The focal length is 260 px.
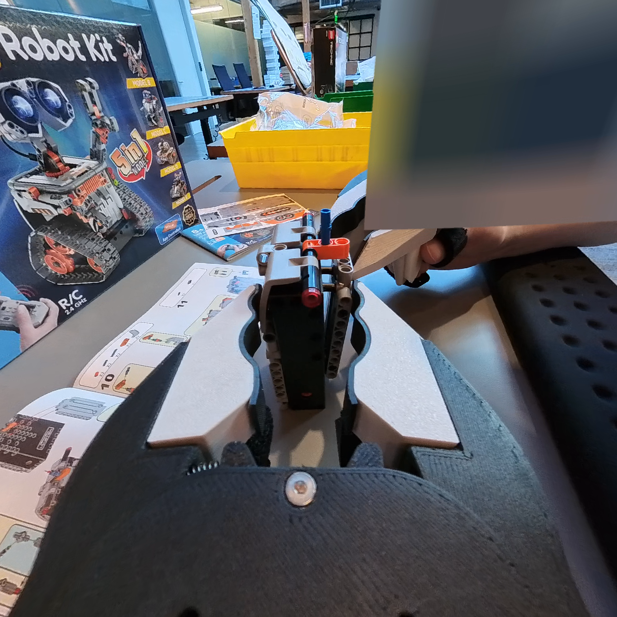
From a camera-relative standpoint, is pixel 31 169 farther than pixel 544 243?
No

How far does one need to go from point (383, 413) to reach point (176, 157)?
432mm

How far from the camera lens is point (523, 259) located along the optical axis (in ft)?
0.885

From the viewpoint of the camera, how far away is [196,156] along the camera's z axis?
3540 mm

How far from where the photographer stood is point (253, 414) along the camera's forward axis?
0.237 ft

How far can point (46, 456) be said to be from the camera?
150 mm

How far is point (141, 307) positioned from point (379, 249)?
10.03 inches

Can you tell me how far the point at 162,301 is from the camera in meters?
0.279

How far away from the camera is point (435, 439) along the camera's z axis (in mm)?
62

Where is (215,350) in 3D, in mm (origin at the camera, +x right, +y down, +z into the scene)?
(-32, 14, 89)

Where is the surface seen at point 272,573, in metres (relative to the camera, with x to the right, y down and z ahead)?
(-0.006, 0.041, 0.040)

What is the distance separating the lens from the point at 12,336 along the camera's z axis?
0.225 meters

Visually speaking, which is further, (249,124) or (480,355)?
(249,124)

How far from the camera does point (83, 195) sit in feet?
0.844

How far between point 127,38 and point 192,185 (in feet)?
1.065

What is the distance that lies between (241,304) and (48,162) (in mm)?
261

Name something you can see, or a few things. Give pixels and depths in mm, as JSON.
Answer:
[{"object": "small brick assembly", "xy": [297, 350], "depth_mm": 133}, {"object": "blue pin", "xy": [325, 222], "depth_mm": 121}, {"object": "orange connector", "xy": [328, 247], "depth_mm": 126}, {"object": "yellow bin", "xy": [297, 156], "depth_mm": 485}, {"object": "smaller booklet", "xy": [233, 240], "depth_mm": 367}, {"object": "black perforated mat", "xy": [567, 334], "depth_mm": 193}]

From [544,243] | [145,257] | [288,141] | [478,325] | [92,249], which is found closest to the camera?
[478,325]
